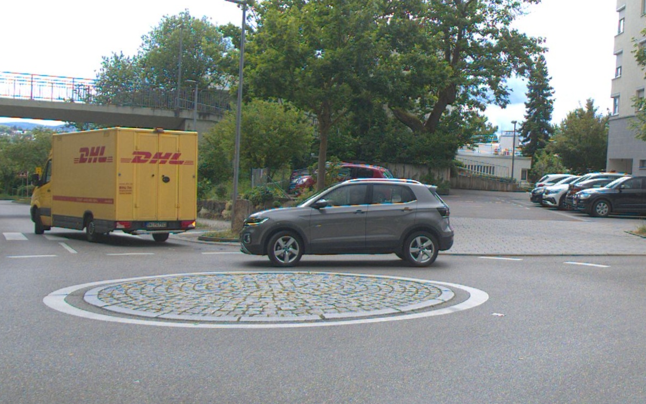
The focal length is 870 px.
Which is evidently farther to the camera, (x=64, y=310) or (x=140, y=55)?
(x=140, y=55)

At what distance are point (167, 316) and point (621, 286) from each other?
6.98 metres

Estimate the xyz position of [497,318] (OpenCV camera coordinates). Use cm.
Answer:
(199, 127, 987)

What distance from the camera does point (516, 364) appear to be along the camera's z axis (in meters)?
7.40

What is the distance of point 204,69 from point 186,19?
3822 millimetres

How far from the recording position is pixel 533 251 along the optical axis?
19.0 meters

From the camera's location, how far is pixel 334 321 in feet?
31.8

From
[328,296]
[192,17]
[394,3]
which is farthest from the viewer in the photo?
[192,17]

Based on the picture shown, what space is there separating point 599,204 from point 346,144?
68.6 feet

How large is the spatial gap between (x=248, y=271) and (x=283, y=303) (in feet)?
14.7

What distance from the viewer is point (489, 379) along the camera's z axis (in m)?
6.76

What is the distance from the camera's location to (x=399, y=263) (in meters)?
16.9

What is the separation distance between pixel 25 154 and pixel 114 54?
82.9 feet

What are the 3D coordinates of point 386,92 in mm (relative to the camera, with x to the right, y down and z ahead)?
(1994, -3286, 27462)

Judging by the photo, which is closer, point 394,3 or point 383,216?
point 383,216

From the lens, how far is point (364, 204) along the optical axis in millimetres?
16764

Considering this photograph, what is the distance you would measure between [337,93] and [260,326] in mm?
18922

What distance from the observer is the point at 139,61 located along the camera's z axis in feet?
194

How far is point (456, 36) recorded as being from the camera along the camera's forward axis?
5047 cm

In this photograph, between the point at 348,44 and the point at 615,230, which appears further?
the point at 348,44

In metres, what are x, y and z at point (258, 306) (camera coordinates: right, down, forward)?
(-0.75, 1.17, 10.40)

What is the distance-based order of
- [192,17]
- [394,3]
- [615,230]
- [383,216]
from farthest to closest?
[192,17] → [394,3] → [615,230] → [383,216]

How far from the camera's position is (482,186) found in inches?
2218
